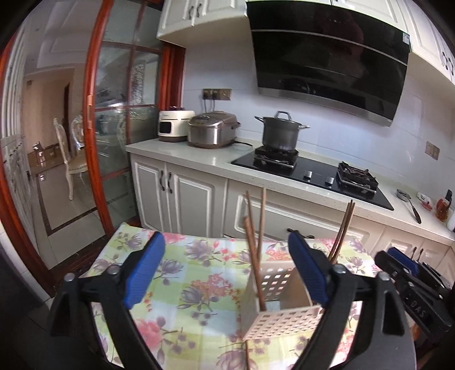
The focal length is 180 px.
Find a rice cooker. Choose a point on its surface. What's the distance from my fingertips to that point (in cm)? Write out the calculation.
Where the fingertips would meet: at (226, 233), depth ≈ 13.1 cm
Rice cooker: at (213, 129), depth ≈ 97.3 cm
Ahead = object depth - fingertip depth = 97.3 - 13.1 = 84.2 cm
Right of the fingertips ≈ -7.4 cm
Down from the fingertips ≈ -36.5 cm
Distance = sqrt(ahead^2 + right^2 + down^2) = sqrt(84.2^2 + (-7.4)^2 + (-36.5)^2) = 92.1 cm
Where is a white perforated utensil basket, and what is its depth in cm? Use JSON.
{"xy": [280, 302], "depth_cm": 27.1}
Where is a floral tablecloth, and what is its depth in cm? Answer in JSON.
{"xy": [182, 273], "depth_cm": 35.5}
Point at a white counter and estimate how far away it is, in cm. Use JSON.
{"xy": [199, 159], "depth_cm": 83.3}
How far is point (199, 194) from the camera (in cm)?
89.5
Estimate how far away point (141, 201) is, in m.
1.20
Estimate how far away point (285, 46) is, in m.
0.68
